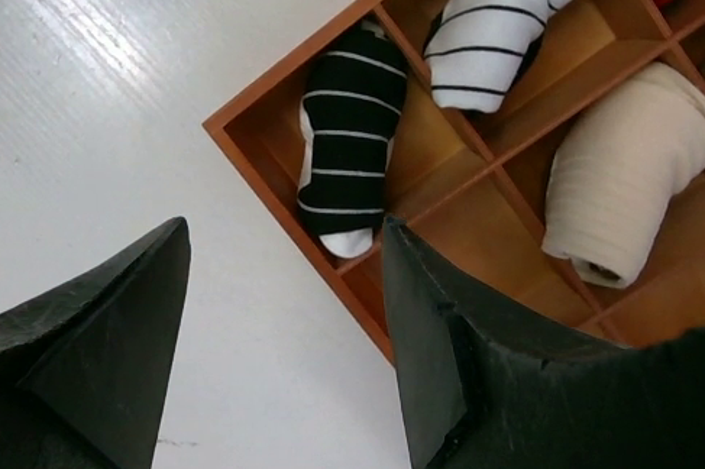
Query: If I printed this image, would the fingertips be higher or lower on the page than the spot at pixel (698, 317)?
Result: higher
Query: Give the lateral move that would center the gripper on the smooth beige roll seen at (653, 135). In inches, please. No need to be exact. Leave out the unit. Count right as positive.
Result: 6
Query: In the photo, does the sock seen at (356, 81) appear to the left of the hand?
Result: no
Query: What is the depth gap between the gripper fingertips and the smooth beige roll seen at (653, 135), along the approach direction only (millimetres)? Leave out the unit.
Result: 72
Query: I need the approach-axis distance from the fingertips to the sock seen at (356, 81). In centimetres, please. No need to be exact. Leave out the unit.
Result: 10
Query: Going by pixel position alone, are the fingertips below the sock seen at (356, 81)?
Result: yes
